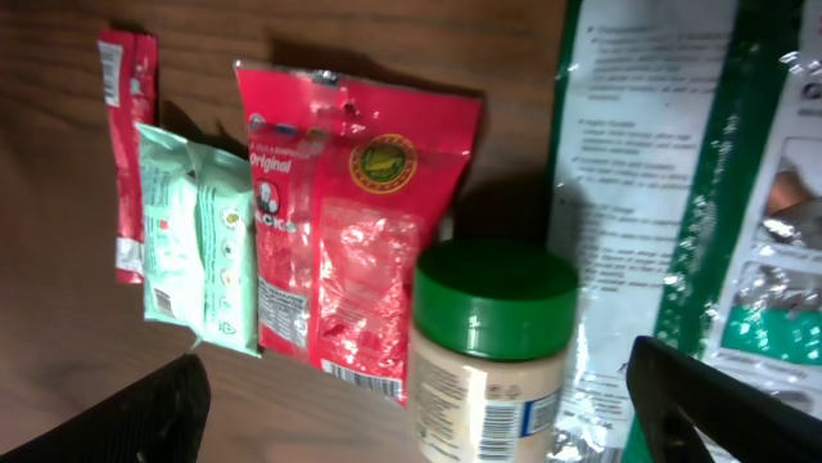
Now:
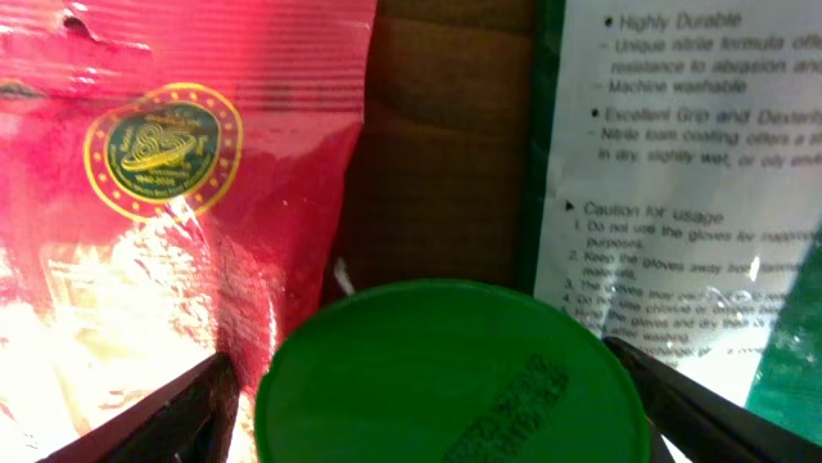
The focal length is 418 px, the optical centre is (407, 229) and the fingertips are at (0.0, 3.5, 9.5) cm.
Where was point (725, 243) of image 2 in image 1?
[635, 224]
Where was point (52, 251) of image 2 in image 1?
[327, 201]
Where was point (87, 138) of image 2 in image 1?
[351, 154]
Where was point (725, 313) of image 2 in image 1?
[641, 262]
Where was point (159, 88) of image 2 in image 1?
[382, 135]
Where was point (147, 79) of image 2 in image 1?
[376, 130]
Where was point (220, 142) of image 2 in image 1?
[407, 161]
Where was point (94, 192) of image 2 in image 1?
[351, 177]
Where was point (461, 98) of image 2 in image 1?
[515, 148]
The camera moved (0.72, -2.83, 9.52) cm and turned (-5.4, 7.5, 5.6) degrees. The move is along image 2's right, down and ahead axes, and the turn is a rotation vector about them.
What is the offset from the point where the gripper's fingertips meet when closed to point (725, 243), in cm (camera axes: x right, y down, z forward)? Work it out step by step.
Same point in image 1: (635, 224)
Lens distortion: small
Without the rotation = (635, 224) rotated by (5.4, -7.5, -5.6) degrees = (567, 167)
Shift in x = 567 - 725 = -158 px
Pixels from centre = 567 - 407 = 160 px
Depth = (focal length * move right - pixels from centre * move ahead) / shift = (418 * 0.72 - 160 * 9.52) / (-158) = (300.96 - 1523.2) / (-158) = -1222.24 / (-158) = 7.7 cm
Right of the camera = (x - centre x) * depth / focal length = (725 - 407) * 7.7 / 418 = 5.9 cm
Down from the camera = (y - centre y) * depth / focal length = (243 - 229) * 7.7 / 418 = 0.3 cm
Offset = (right, down, depth) - fingertips = (5.9, 0.3, 7.7) - (0.0, 3.5, 9.5) = (5.9, -3.2, -1.8) cm
Would the fingertips close on that exact spot? no
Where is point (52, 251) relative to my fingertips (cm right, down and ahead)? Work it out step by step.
Same point in image 1: (327, 201)
Lens distortion: small
Without the rotation = (327, 201) rotated by (5.4, -7.5, -5.6) degrees = (263, 170)
Shift in x = 263 - 52 = 211 px
Pixels from centre = 263 - 407 = -144 px
Depth = (focal length * move right - pixels from centre * move ahead) / shift = (418 * 0.72 - (-144) * 9.52) / 211 = (300.96 - (-1370.88)) / 211 = 1671.84 / 211 = 7.9 cm
Right of the camera = (x - centre x) * depth / focal length = (52 - 407) * 7.9 / 418 = -6.7 cm
Down from the camera = (y - centre y) * depth / focal length = (251 - 229) * 7.9 / 418 = 0.4 cm
Offset = (right, down, depth) - fingertips = (-6.7, 0.4, 7.9) - (0.0, 3.5, 9.5) = (-6.7, -3.1, -1.6) cm
Would the fingertips close on that exact spot? no
